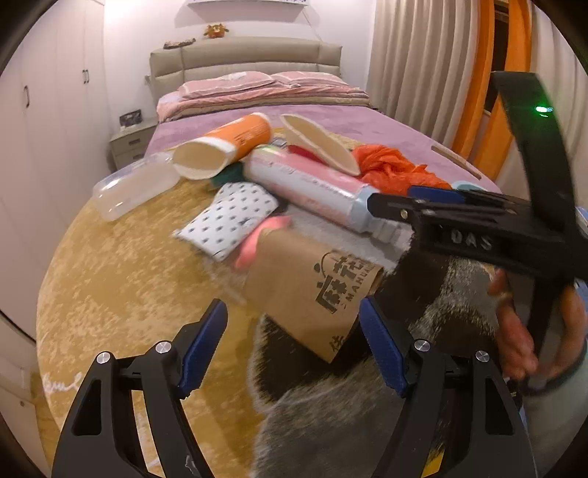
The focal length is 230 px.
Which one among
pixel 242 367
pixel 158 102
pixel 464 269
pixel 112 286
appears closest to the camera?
pixel 242 367

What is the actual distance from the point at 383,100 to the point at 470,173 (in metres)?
1.710

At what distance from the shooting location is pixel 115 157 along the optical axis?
1.426m

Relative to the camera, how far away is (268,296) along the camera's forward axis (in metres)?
0.150

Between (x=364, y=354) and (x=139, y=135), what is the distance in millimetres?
2130

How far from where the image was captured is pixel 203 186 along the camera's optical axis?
0.259 metres

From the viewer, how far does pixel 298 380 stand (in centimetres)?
12.3

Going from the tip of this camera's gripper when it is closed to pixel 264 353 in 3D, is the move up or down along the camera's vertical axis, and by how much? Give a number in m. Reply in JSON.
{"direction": "down", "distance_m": 0.036}

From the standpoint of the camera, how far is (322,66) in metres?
1.806

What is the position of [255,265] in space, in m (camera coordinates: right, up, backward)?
(-0.027, -0.015, -0.155)

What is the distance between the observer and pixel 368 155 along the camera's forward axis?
22.3 centimetres

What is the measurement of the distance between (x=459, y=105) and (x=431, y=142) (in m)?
0.747

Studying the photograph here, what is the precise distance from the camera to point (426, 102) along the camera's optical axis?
5.146 feet

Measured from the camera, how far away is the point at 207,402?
10.8cm

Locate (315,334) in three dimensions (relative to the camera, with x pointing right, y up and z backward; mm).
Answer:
(13, -56, -131)

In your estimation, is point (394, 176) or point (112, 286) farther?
point (394, 176)

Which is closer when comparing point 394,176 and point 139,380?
point 139,380

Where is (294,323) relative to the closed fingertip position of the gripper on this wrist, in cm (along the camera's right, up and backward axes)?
(0.1, -1.6, -0.9)

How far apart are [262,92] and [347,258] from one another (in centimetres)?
162.7

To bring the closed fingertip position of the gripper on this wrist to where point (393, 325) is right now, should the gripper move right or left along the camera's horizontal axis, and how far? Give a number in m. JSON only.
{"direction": "right", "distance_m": 0.043}

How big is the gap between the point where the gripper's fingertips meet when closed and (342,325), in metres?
0.031

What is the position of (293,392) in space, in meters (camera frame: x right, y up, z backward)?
(-0.001, -0.091, -0.117)

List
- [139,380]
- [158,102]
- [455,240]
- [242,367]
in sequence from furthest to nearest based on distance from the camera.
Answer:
[158,102], [242,367], [455,240], [139,380]

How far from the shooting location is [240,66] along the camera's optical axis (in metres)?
1.504

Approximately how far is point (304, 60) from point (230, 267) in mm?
2387

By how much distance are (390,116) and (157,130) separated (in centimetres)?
223.2

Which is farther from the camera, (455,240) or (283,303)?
(283,303)
